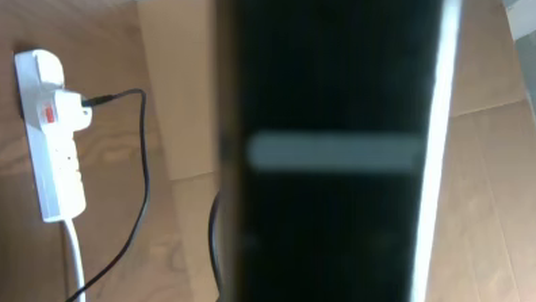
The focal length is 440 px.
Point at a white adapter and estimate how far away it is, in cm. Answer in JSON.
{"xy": [56, 114], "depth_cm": 50.4}
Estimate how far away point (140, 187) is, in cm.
80.4
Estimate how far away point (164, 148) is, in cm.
97.7
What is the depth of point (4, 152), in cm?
47.5
